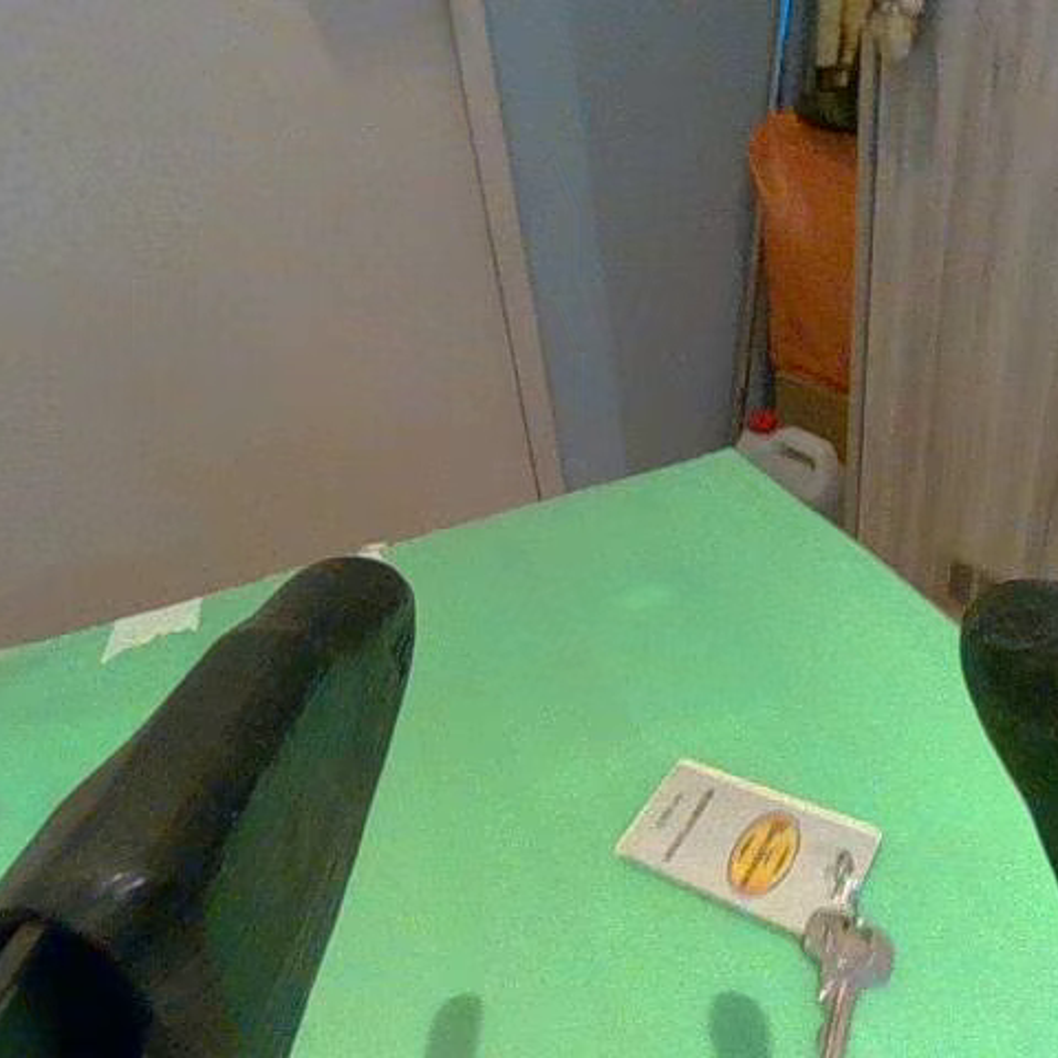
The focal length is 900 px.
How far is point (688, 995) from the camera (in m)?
0.273
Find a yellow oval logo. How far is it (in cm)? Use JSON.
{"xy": [765, 849], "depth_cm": 31.3}
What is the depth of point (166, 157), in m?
0.772
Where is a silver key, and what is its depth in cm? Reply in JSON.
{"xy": [854, 953], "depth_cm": 27.7}
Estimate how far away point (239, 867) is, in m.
0.062
